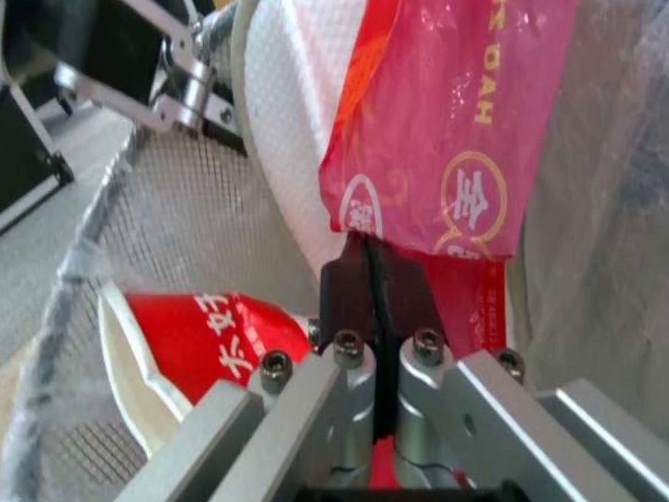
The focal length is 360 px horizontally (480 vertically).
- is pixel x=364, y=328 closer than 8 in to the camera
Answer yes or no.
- yes
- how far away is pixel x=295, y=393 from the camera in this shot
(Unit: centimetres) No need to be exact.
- Around 7 cm.
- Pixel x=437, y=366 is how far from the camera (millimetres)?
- That's 89 mm.
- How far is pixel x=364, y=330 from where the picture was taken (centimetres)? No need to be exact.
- It's 10 cm away.
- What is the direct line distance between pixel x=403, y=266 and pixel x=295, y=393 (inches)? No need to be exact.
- Roughly 2 in.
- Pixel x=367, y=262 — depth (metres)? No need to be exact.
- Pixel x=367, y=262 sits about 0.12 m away.
